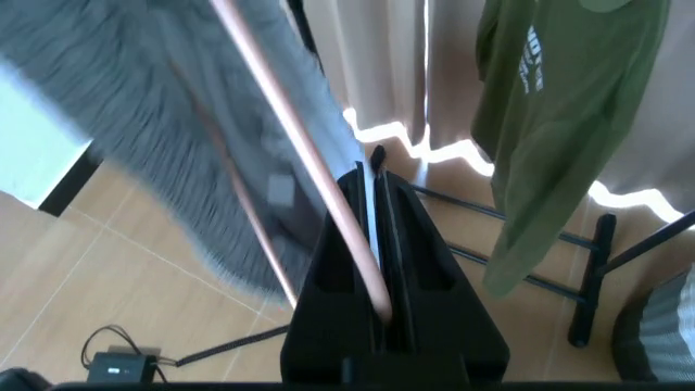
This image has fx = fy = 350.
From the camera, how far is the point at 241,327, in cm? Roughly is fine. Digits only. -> 109
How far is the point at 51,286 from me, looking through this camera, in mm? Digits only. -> 1308
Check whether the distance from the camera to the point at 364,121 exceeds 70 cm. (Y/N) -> Y
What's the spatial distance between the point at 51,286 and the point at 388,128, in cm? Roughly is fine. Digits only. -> 137
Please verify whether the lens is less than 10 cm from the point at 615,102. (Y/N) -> N
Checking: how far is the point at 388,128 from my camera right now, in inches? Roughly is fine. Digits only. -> 46
